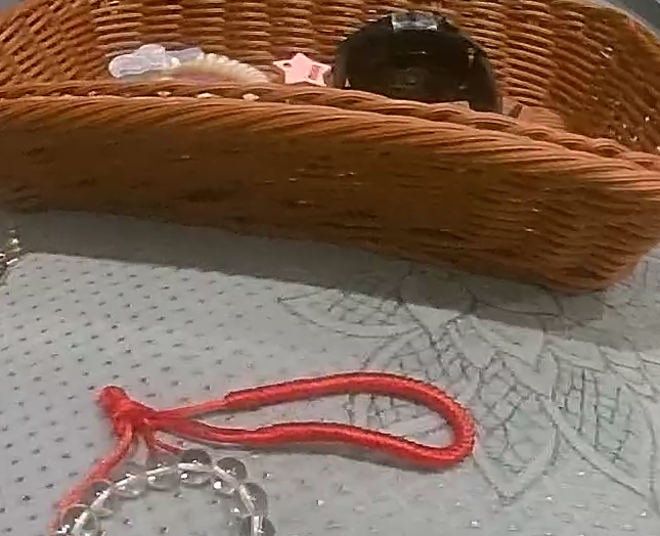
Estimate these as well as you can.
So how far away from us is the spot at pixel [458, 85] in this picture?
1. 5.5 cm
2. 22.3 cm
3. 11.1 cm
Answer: 2
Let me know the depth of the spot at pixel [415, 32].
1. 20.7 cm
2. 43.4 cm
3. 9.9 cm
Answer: 1
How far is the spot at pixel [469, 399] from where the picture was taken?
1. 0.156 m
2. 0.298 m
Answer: 1
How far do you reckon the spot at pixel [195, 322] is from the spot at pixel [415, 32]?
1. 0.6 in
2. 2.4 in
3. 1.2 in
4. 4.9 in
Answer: 4
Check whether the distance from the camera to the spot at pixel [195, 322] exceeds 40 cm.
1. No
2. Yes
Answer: 1
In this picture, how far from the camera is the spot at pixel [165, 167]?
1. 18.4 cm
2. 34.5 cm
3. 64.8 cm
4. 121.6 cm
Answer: 1
